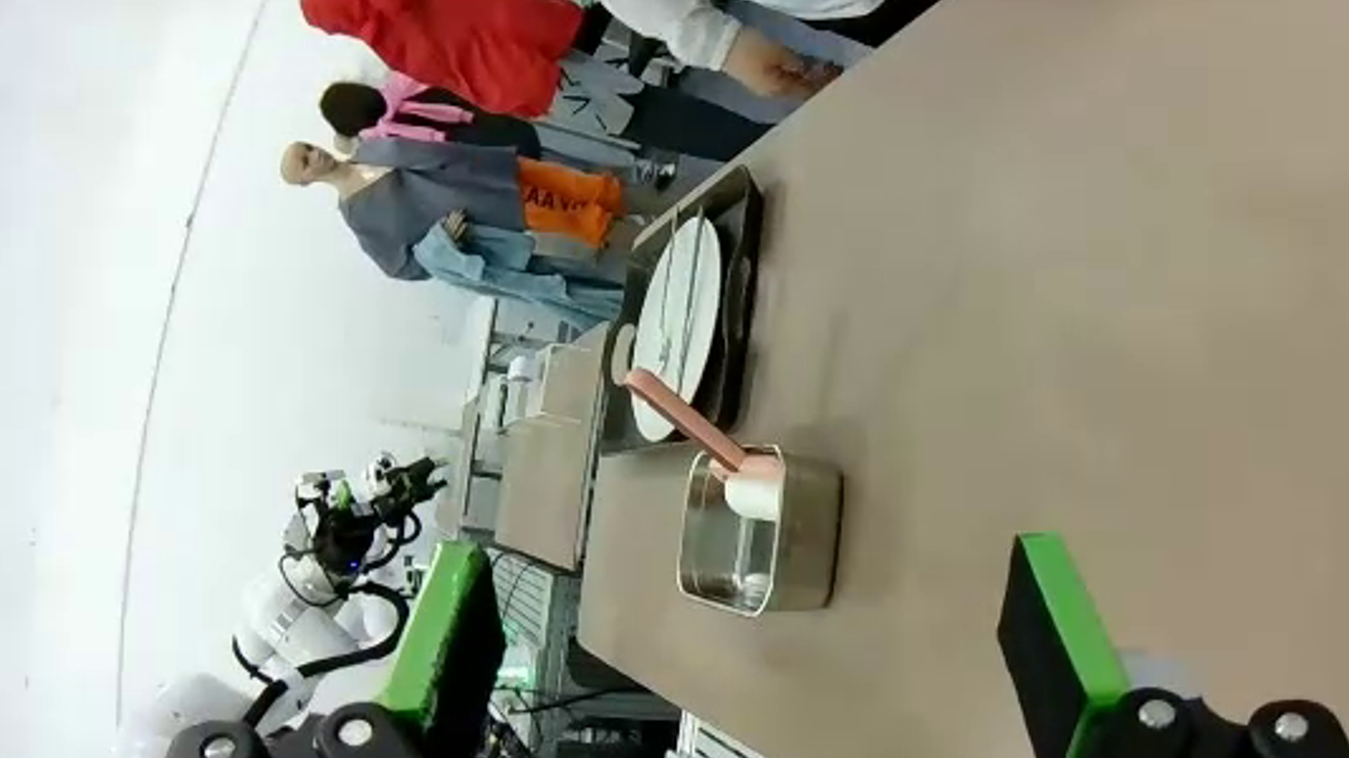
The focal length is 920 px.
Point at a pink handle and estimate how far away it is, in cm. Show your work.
Pixel: (642, 382)
Edges: (630, 371), (742, 466)
Size in the image = sqrt((742 - 630)^2 + (466 - 371)^2) = 147 px
Real size: about 11.0 cm
Depth = focal length * real size / size in the image = 920 * 11.0 / 147 = 68.8 cm
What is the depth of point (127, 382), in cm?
395.4
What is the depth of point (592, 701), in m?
2.082
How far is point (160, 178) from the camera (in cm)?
414.5
